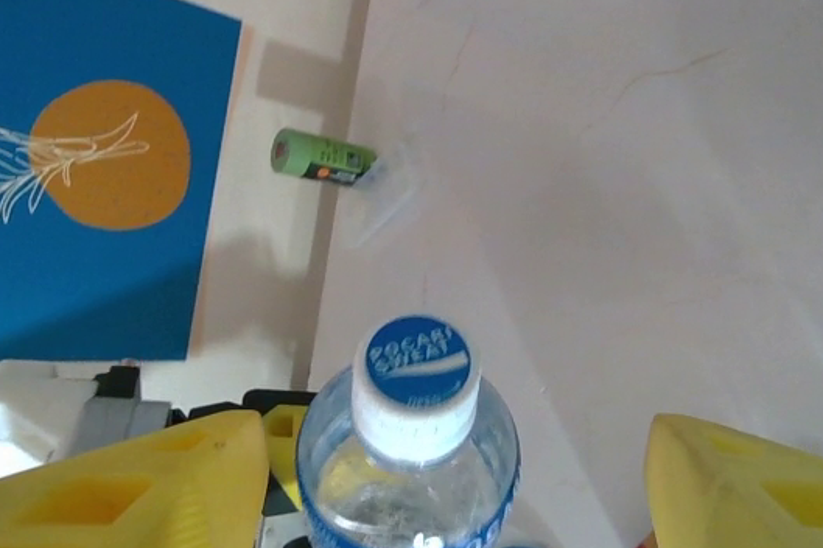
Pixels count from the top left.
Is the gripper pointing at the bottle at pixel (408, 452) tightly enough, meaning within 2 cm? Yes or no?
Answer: no
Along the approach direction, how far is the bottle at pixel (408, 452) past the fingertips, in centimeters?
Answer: 3.3
